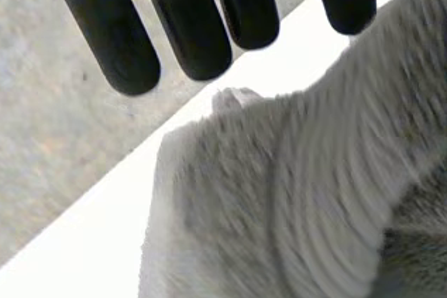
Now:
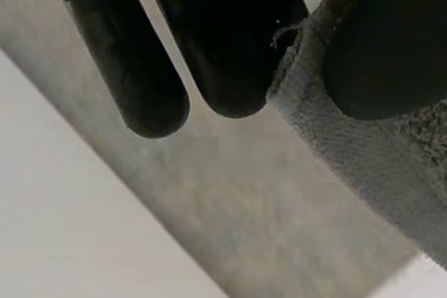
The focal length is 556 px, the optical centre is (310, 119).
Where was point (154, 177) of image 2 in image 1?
out of view
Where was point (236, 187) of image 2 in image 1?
out of view
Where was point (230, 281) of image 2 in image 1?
out of view
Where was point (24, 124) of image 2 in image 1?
out of view
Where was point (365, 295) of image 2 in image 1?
out of view
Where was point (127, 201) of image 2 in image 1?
out of view
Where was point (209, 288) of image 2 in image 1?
out of view
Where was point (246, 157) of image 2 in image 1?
out of view
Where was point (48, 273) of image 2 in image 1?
out of view
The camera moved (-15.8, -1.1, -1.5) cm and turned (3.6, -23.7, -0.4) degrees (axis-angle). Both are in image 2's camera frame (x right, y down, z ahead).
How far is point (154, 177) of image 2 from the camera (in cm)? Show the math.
Match in image 1: out of view, so can't triangulate
Depth ~ 69.2 cm
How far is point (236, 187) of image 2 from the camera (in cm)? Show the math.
Match in image 1: out of view, so can't triangulate
Depth ~ 69.2 cm
